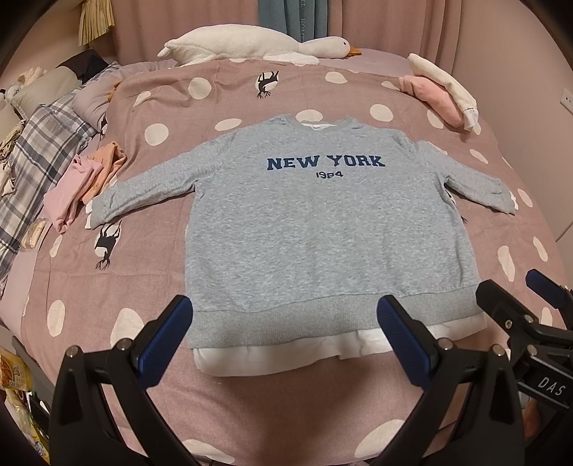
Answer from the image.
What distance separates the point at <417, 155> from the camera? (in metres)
0.379 meters
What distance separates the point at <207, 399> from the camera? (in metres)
0.192 meters
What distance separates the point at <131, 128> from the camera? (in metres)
0.398 meters
